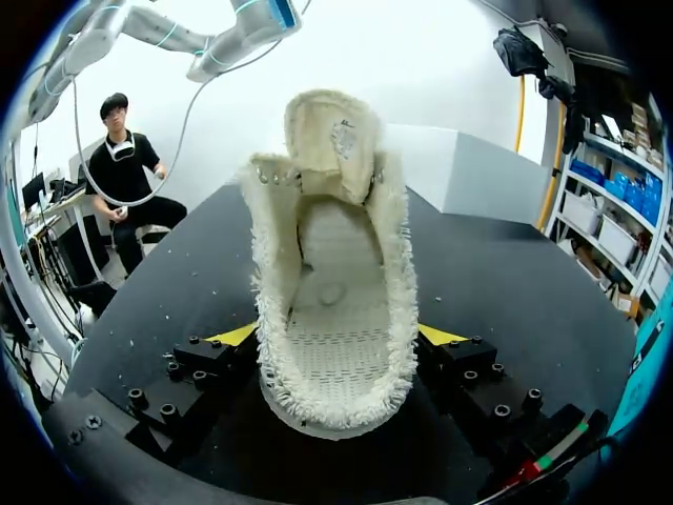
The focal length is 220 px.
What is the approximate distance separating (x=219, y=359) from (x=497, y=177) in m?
0.45

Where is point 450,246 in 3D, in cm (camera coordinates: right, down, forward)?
(13.6, -0.4, 24.3)

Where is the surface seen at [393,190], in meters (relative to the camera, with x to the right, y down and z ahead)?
(0.028, -0.029, 0.105)

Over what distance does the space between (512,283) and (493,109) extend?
1868mm

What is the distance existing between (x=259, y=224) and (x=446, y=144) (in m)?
0.34

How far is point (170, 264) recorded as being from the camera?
175mm

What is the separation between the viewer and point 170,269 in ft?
0.55

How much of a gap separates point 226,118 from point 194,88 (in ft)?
1.33

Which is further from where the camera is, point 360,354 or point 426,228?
point 426,228

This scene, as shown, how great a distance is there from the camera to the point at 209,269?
6.91 inches

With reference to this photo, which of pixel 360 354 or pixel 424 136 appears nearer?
pixel 360 354

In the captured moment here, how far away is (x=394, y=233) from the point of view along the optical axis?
100 millimetres

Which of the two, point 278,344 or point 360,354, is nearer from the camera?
point 278,344

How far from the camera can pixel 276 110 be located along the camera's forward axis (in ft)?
3.94

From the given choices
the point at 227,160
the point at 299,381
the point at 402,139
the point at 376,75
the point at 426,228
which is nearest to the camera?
the point at 299,381

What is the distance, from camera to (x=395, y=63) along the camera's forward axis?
1.05 meters

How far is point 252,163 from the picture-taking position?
113 millimetres

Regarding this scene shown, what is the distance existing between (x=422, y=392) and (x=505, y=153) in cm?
40.2

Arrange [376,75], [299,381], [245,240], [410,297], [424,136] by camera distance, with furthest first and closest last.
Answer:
[376,75], [424,136], [245,240], [410,297], [299,381]

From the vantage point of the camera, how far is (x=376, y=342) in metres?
0.10

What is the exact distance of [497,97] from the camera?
1.12 meters

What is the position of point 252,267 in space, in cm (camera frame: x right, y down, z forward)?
(-7.4, 1.5, 18.4)

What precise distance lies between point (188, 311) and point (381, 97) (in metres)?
1.54
